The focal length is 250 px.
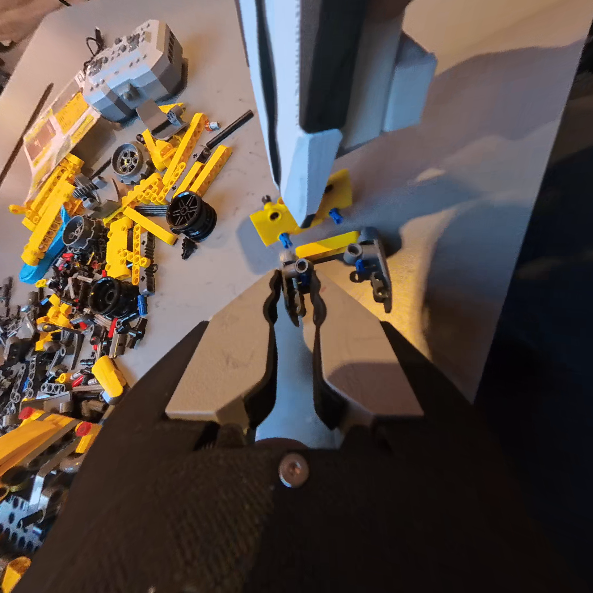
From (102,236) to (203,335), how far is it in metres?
0.211

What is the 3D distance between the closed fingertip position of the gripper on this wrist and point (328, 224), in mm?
39

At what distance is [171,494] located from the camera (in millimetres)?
46

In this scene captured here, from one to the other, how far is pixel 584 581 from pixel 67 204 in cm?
47.0

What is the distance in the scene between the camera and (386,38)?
7.4 cm

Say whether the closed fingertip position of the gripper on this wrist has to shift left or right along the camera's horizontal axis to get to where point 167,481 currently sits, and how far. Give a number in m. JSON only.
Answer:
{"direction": "left", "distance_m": 0.025}

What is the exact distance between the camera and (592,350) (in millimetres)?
132

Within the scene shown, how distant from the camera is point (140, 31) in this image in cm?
23.1

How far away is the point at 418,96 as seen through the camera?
9.1 centimetres

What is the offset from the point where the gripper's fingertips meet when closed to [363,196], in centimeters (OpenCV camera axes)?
(4.2, -4.8, 0.4)

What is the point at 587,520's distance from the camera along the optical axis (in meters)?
0.135

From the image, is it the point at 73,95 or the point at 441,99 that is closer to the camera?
the point at 441,99

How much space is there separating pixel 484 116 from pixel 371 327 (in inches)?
5.79

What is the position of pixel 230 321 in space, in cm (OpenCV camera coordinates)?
(-2.5, 1.0, 9.5)

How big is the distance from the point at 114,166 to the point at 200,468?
27.8 centimetres

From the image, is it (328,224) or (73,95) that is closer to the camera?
(328,224)

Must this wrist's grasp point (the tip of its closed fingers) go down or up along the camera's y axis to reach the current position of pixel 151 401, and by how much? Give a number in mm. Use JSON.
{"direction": "down", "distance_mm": 43}

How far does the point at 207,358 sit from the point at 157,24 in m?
0.320

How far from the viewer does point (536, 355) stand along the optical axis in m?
0.140

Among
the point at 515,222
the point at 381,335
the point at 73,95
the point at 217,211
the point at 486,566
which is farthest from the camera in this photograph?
the point at 73,95

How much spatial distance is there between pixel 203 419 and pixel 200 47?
0.350 m

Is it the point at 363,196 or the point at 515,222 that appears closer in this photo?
the point at 515,222

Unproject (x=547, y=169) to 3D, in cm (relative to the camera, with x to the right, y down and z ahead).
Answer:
(22.9, -11.6, 22.7)

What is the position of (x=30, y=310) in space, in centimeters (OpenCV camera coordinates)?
(-26.1, 1.4, 24.3)

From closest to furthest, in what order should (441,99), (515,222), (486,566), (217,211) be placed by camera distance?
(486,566), (515,222), (441,99), (217,211)

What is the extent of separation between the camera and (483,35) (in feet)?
0.499

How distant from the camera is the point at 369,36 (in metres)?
0.072
